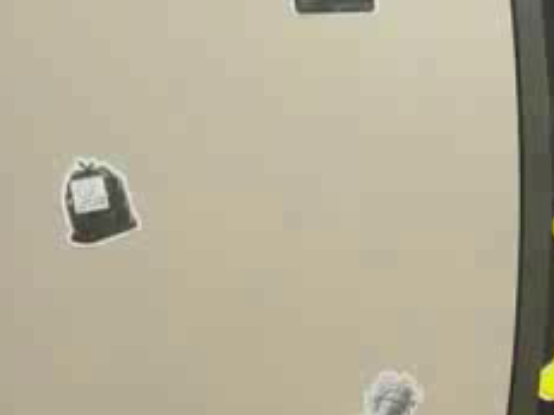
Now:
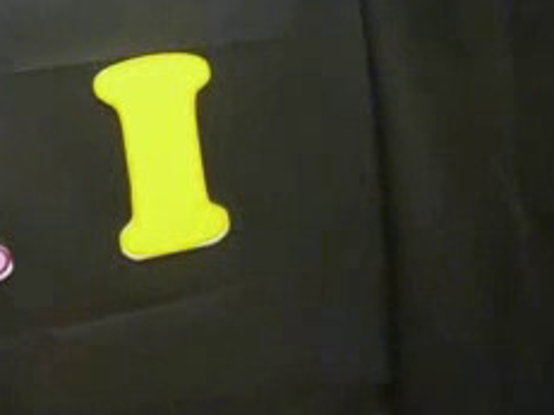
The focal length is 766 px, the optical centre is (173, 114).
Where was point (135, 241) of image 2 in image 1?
[551, 381]
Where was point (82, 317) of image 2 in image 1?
out of view
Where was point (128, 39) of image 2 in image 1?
out of view
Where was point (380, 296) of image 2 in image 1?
out of view
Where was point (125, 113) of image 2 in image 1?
out of view
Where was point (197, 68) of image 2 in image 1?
out of view
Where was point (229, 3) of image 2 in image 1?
out of view
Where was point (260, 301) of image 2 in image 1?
out of view
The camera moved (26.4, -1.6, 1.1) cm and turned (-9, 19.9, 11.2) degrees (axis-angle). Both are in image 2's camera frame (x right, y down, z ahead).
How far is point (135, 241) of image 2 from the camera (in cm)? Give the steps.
In image 1: (551, 381)
Lens distortion: too large to triangulate
Depth by eye ≈ 99.5 cm
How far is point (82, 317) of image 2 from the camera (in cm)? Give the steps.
In image 1: out of view, so can't triangulate
Depth by eye ≈ 98.1 cm
